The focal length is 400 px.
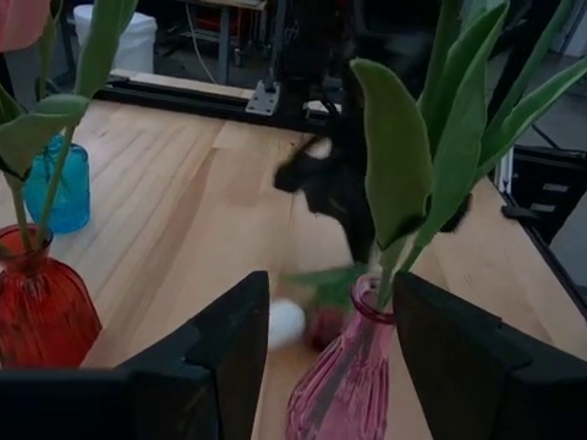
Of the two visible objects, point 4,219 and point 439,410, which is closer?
point 439,410

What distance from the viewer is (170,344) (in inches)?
2.57

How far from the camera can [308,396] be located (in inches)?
9.79

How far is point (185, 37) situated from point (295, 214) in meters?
3.389

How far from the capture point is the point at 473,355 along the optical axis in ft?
0.219

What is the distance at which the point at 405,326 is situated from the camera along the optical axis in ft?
0.316

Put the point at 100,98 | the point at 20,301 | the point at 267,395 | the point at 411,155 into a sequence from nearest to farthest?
the point at 411,155
the point at 20,301
the point at 267,395
the point at 100,98

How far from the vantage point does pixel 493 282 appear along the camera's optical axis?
45.3cm

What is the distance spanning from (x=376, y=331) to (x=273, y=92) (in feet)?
2.240

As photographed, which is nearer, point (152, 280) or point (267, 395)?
point (267, 395)

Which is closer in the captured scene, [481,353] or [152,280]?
[481,353]

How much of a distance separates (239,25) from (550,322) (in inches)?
136.26

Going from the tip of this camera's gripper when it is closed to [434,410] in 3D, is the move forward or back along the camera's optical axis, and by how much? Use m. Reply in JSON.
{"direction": "back", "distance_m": 0.027}

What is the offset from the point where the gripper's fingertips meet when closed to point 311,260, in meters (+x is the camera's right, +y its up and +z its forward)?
(0.008, -0.026, 0.334)

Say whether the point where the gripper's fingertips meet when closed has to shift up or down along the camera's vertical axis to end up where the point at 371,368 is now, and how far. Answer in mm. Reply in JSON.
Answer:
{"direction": "down", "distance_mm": 65}

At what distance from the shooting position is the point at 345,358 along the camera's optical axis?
227 mm

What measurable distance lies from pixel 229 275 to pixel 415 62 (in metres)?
0.265

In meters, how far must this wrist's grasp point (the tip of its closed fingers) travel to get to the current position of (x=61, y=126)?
0.105

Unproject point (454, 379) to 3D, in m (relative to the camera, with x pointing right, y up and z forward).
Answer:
(0.030, -0.030, 0.073)

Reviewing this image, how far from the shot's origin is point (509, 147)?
0.591 ft

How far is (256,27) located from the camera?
11.010 ft

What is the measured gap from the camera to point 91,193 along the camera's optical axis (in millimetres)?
491

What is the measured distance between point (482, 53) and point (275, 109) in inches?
25.06

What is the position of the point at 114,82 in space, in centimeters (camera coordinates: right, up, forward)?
(-33.9, 26.1, 75.4)

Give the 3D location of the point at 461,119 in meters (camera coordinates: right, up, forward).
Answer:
(0.063, 0.038, 0.148)

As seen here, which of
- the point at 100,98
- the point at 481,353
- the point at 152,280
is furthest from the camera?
the point at 100,98

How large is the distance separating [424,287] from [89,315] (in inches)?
11.73
